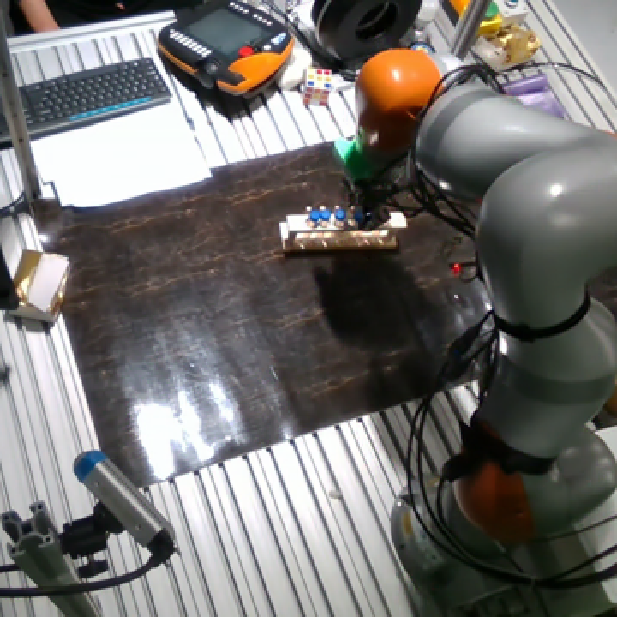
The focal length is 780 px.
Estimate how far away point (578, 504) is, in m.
0.957
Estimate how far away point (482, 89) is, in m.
0.965
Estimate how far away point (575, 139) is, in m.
0.859
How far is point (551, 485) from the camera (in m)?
0.935
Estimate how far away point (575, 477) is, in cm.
96.9
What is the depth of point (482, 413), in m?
0.967
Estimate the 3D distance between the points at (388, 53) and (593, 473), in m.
0.620
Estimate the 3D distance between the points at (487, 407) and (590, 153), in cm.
32.8
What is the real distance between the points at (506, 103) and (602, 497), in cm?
50.3
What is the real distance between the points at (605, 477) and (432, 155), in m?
0.463
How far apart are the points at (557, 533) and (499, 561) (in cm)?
19.7
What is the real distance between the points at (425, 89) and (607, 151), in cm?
33.8
